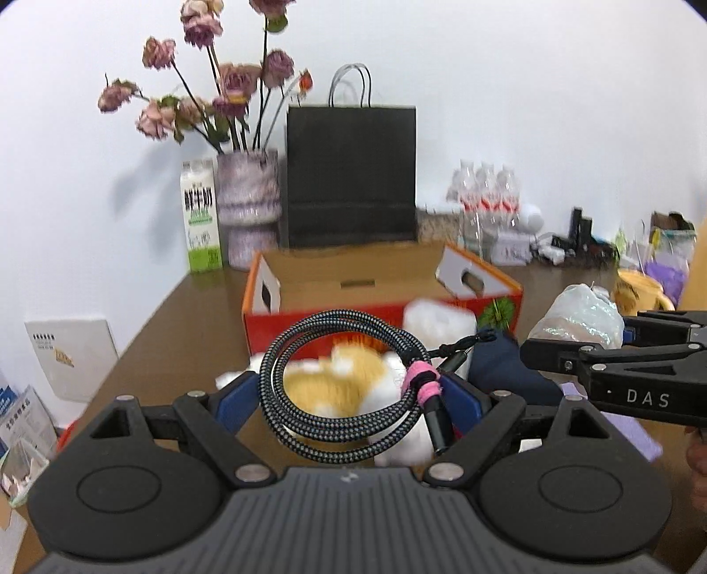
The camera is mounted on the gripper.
closer one (pixel x=226, y=333, pixel x=303, y=156) - Pixel x=226, y=333.
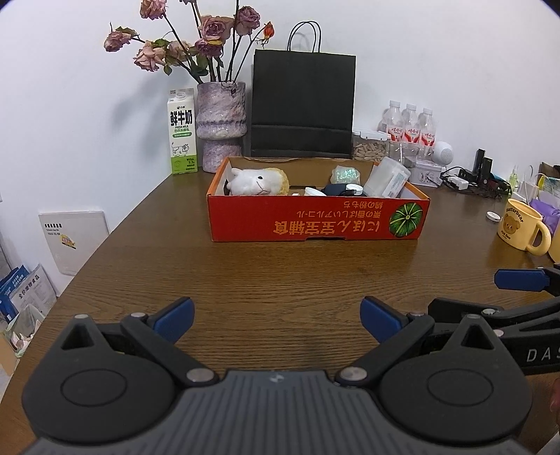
closer one (pixel x=401, y=64, pixel x=404, y=206) - Pixel x=404, y=206.
